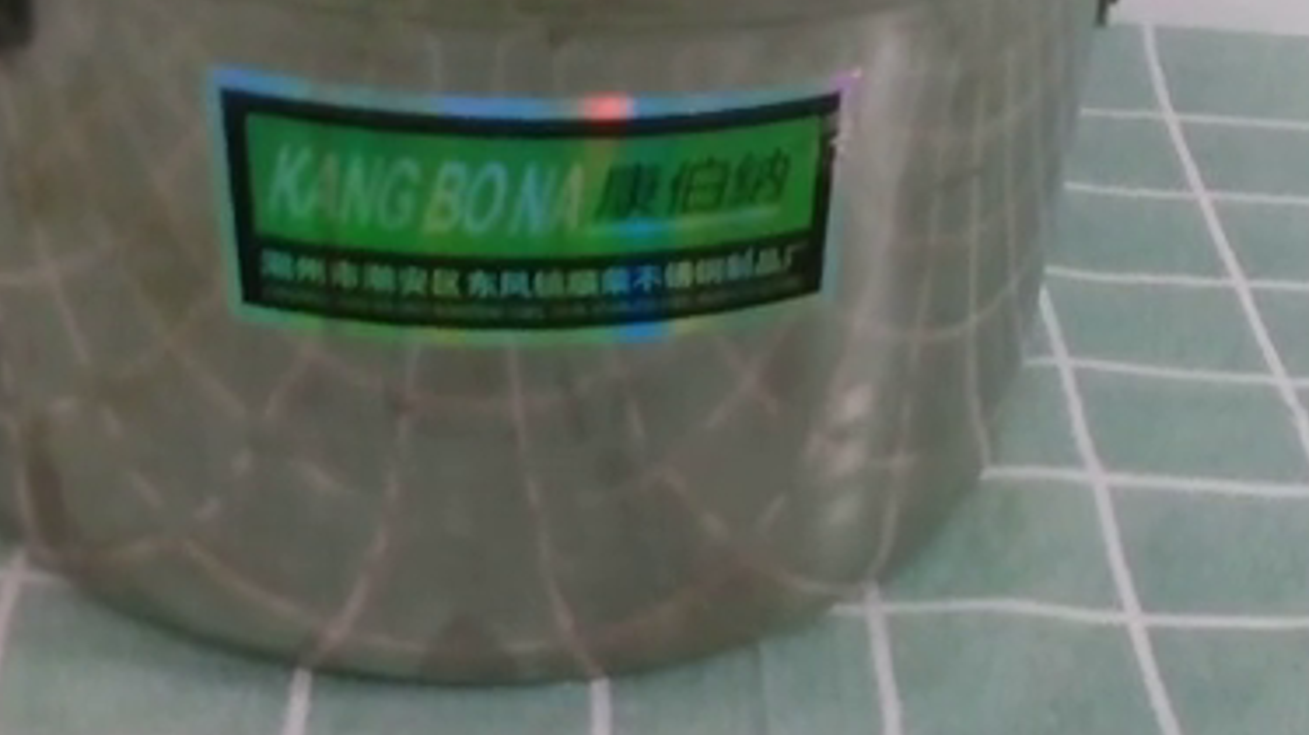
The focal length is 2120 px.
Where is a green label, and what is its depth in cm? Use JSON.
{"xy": [456, 218], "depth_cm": 29.0}
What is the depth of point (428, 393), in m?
0.312
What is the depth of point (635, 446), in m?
0.328
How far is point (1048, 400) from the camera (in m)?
0.447
